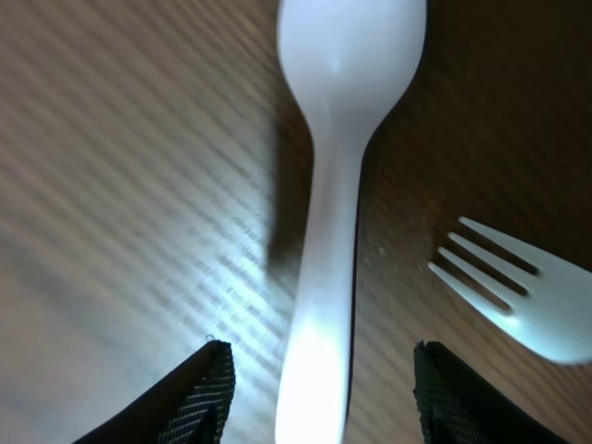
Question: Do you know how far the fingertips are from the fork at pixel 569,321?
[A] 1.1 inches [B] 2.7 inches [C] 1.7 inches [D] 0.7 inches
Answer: [B]

